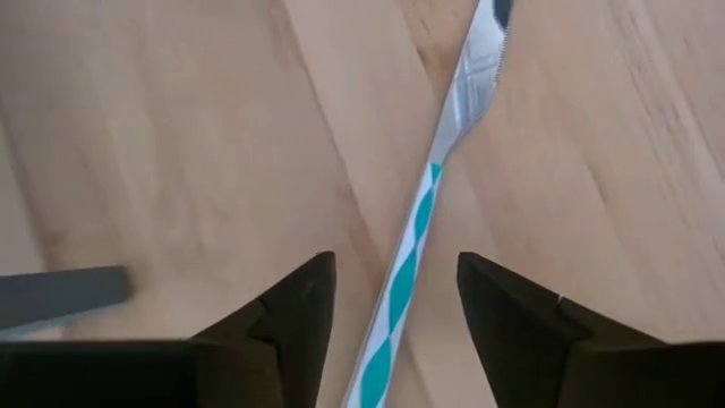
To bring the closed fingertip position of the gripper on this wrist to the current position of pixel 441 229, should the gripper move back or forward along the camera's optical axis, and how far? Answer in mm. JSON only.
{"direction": "forward", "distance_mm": 49}

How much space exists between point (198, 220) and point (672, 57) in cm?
22.2

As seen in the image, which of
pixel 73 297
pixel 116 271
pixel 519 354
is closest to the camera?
pixel 519 354

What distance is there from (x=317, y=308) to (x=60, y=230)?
0.15 meters

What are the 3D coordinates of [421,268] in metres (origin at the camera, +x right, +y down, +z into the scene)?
(0.024, 0.026, 0.157)

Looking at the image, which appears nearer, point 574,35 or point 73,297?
point 73,297

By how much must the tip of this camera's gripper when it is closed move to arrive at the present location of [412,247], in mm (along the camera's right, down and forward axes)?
(10, -2, 45)

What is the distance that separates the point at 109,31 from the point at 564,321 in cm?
21.5

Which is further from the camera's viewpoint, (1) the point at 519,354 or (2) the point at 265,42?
(2) the point at 265,42

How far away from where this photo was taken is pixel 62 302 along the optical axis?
0.13m

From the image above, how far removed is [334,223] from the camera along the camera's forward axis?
6.29 inches

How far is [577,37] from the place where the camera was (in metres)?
0.16

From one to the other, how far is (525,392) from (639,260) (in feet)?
0.40

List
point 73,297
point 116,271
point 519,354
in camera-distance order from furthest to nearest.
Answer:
1. point 116,271
2. point 73,297
3. point 519,354

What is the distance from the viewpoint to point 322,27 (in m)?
0.17

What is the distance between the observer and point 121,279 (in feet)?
0.52

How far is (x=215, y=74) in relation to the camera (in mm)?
167

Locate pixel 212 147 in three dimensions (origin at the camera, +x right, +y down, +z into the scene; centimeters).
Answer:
(-6.9, -2.7, 16.5)

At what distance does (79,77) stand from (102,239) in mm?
77

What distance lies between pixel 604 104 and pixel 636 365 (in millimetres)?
151

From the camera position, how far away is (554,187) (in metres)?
0.16

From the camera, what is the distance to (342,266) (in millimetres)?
158

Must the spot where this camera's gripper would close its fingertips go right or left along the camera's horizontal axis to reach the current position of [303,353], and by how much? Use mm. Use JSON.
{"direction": "left", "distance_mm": 23}

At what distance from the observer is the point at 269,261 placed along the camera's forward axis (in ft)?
0.52

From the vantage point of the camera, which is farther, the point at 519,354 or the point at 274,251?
the point at 274,251

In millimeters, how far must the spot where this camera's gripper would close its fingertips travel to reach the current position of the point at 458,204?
61

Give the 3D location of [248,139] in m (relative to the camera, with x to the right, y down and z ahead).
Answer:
(-0.052, -0.030, 0.164)
